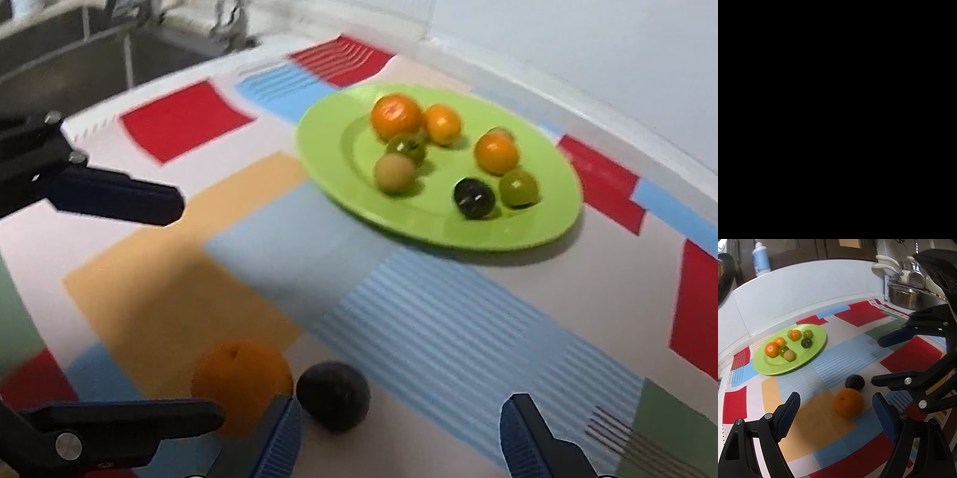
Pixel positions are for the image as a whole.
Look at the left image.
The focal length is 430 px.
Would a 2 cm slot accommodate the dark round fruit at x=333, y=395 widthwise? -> nope
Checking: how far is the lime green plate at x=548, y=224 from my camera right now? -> Around 27.4 cm.
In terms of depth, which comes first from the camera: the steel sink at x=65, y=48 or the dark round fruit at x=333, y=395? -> That's the dark round fruit.
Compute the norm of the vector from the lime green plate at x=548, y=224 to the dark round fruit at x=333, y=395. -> It comes to 18.6 cm.
